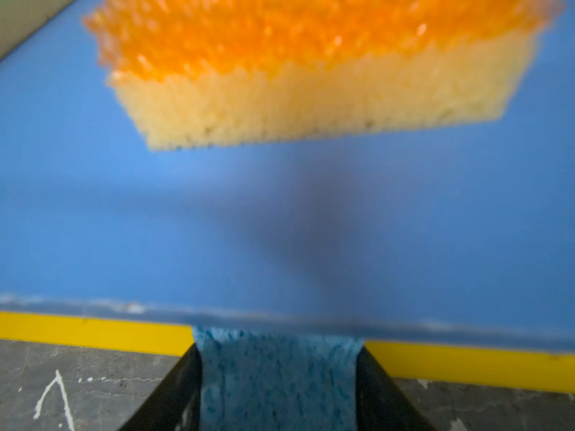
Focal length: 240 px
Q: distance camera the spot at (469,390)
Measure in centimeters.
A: 14.0 cm
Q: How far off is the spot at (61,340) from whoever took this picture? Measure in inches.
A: 6.4 in
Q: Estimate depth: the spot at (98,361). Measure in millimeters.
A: 165 mm
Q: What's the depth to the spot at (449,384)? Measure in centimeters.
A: 14.2 cm
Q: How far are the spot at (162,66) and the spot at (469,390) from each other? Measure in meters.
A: 0.199 m
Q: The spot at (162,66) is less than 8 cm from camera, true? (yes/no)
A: yes
